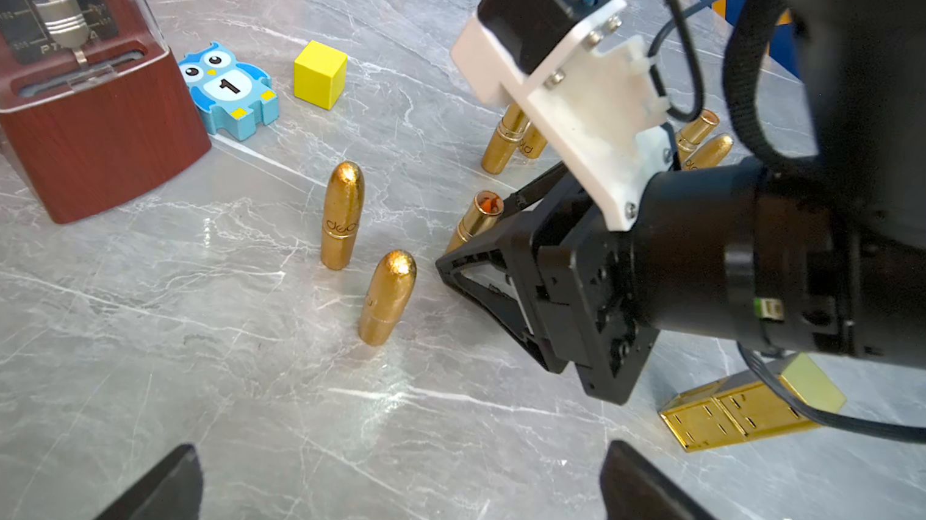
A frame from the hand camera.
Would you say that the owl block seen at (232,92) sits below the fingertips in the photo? No
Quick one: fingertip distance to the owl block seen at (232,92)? 9.9 inches
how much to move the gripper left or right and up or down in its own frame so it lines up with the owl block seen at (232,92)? Left 4.5 inches, then up 1.6 inches
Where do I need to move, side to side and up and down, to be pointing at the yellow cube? Left 2.3 inches, then up 2.2 inches
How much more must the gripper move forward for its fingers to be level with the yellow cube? 9.7 inches
